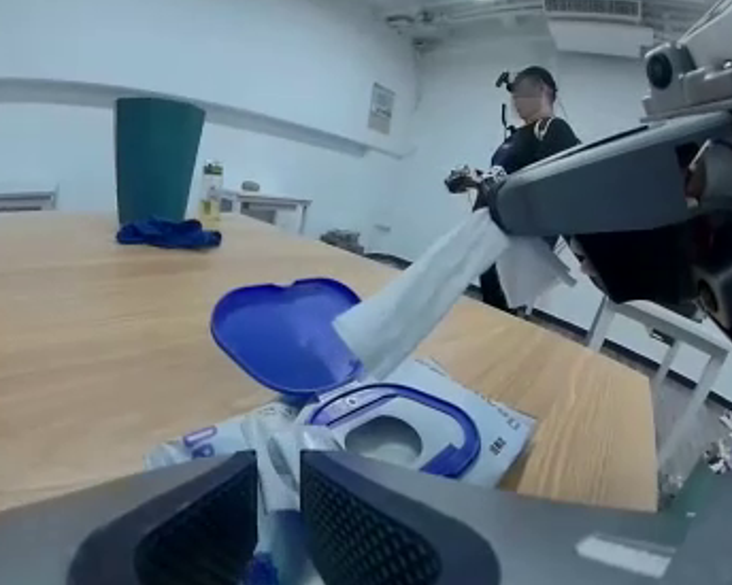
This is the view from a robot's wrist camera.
the lid located at column 281, row 328 distance from viewpoint: 0.18 m
the wet wipe located at column 418, row 292 distance from viewpoint: 0.15 m
the spot at pixel column 71, row 81 distance from viewpoint: 1.36 m
the spot at pixel column 30, row 94 distance from viewpoint: 1.21 m
the spot at pixel column 439, row 469 distance from viewpoint: 0.15 m
the spot at pixel column 154, row 86 distance from viewpoint: 1.83 m
